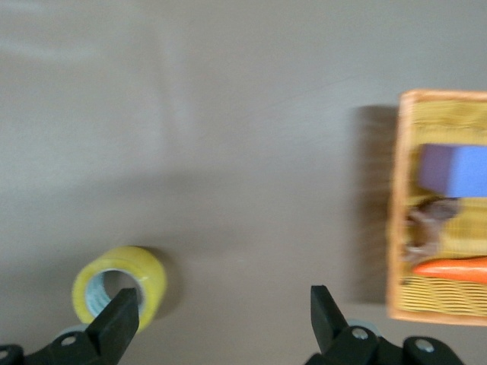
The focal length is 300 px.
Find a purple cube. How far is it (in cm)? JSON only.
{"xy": [452, 169], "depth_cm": 33.8}
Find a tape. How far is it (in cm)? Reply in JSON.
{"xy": [134, 261], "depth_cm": 37.6}
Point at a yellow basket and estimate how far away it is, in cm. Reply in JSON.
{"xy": [434, 115], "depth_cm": 36.0}
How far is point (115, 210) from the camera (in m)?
0.406
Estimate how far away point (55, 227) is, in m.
0.408
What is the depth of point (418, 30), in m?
0.383
